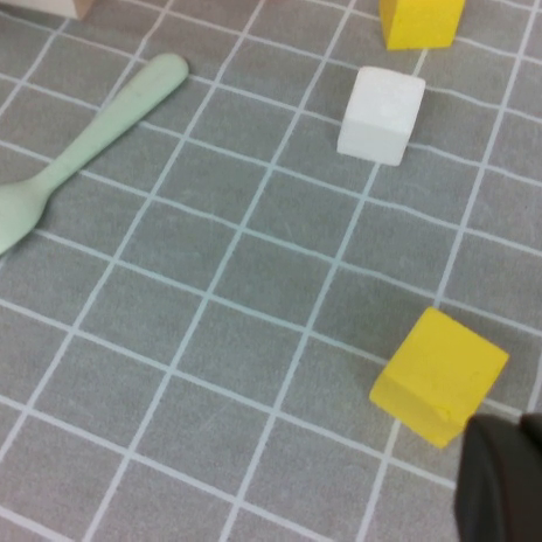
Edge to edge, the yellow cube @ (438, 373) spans 35 mm.
